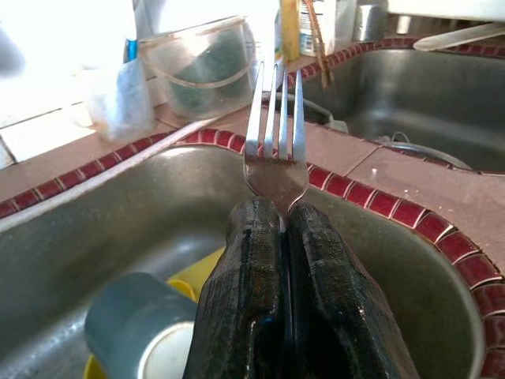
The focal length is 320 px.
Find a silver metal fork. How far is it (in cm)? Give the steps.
Location: (278, 178)
Edge pixels: (246, 140), (304, 140)
Apparent size = 304 - 246 = 58 px
True size ≈ 2.3 cm
Distance = focal length * true size / apparent size = 320 * 2.3 / 58 = 12.7 cm
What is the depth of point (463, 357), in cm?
17.0
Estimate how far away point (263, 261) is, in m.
0.06
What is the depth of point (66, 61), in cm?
32.6
